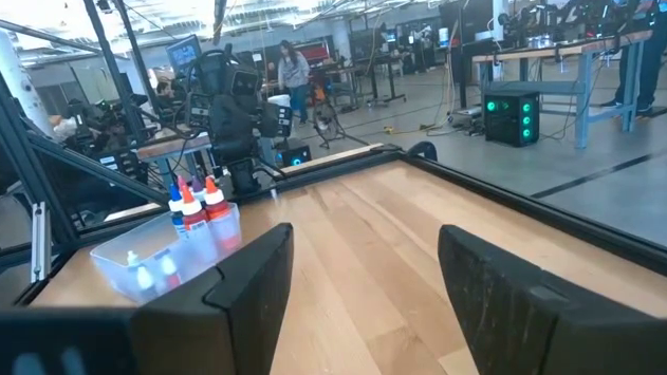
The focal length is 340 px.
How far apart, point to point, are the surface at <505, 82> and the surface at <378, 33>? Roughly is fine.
192 centimeters
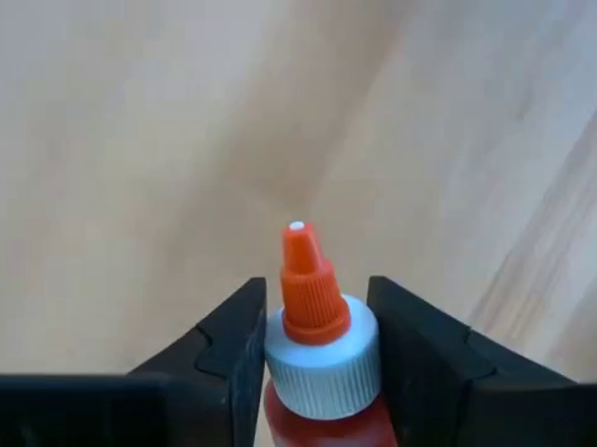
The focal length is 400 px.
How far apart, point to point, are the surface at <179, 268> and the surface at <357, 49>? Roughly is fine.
12 centimeters
